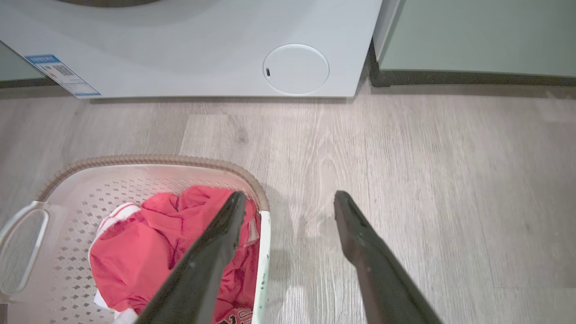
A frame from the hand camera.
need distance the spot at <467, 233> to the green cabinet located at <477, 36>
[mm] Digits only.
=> 297
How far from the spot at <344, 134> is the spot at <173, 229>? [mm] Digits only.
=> 329
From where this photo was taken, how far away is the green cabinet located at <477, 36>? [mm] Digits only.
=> 304
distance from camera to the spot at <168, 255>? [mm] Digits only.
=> 290
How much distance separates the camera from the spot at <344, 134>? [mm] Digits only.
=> 430
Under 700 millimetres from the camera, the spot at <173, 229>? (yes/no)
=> yes
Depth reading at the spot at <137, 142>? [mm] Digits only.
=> 455
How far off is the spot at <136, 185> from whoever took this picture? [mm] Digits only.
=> 317
